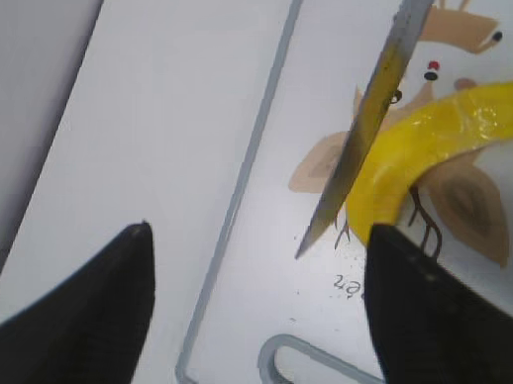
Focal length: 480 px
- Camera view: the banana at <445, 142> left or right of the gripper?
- Right
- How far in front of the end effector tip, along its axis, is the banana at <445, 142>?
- 15.9 cm
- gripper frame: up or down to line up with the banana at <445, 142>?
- Down
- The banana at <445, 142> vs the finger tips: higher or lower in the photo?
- Higher
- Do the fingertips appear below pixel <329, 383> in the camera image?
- No
